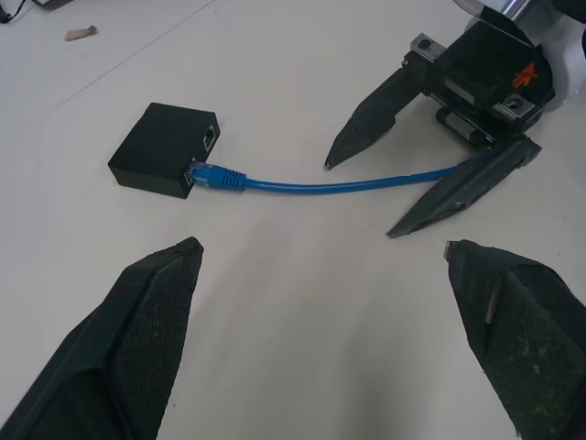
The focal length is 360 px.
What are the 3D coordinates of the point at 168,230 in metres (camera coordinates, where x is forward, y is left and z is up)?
(0.201, 0.069, -0.005)

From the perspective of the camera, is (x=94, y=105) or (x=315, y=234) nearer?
(x=315, y=234)

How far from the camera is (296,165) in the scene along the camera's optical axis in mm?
220

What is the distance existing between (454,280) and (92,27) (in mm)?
369

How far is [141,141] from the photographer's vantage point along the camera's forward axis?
215 millimetres

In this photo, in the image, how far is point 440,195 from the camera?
17.9 cm

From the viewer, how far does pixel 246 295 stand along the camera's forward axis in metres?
0.18

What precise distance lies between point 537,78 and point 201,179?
17.8cm

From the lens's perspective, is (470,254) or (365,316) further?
(365,316)

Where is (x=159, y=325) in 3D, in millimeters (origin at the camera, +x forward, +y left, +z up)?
(73, 27, -21)

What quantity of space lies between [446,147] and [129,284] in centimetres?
20.4

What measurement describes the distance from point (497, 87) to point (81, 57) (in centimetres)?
31.3

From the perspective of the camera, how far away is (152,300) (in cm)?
7.0

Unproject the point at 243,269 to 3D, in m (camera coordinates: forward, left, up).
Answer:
(0.185, 0.026, -0.024)

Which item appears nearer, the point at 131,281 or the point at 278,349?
the point at 131,281

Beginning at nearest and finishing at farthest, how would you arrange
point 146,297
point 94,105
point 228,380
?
point 146,297 < point 228,380 < point 94,105

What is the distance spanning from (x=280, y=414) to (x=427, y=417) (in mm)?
58

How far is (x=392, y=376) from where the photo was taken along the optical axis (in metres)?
0.15

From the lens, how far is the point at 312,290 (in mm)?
177

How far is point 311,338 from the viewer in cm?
16.3

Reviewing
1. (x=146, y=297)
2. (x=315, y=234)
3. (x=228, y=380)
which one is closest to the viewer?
(x=146, y=297)

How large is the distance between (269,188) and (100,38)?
0.23 meters

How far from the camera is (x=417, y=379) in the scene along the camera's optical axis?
0.15 m
